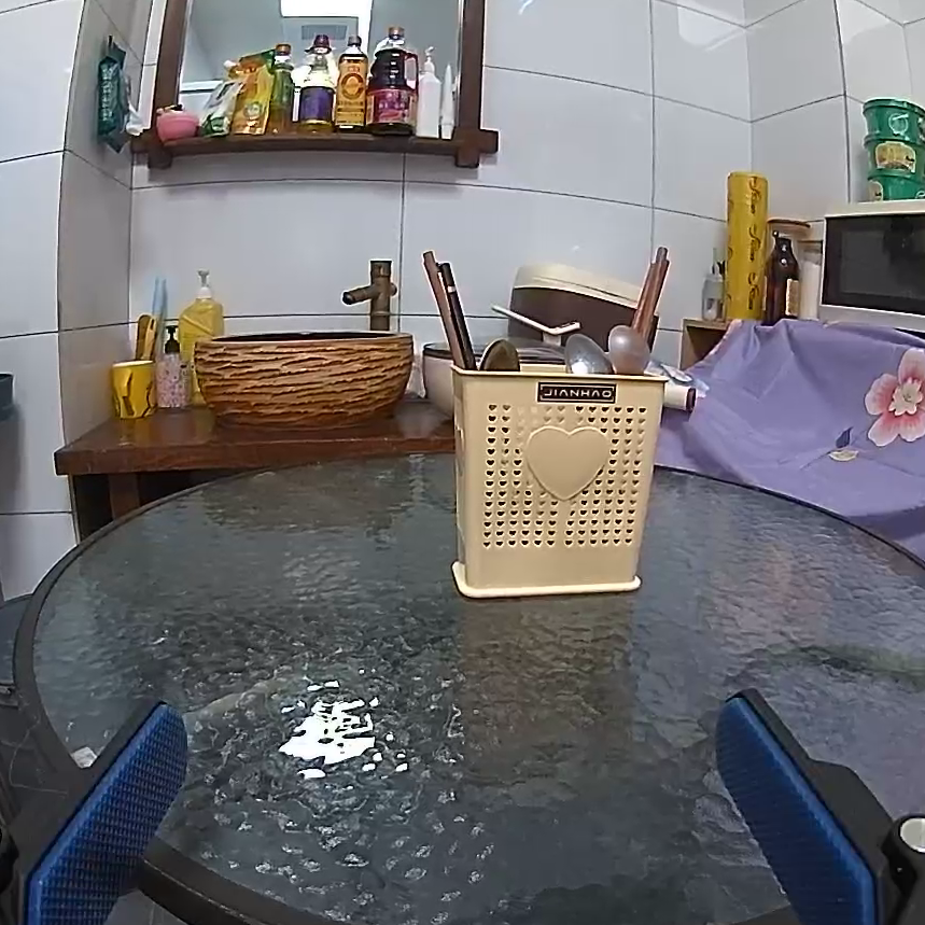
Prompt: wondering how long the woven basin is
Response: 350 mm

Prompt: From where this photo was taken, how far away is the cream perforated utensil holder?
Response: 431 mm

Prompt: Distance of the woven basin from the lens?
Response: 969 mm

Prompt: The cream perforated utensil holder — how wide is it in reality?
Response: 137 mm

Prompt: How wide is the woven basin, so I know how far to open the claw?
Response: 141 mm

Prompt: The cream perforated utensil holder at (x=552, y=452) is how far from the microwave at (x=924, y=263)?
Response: 946 mm

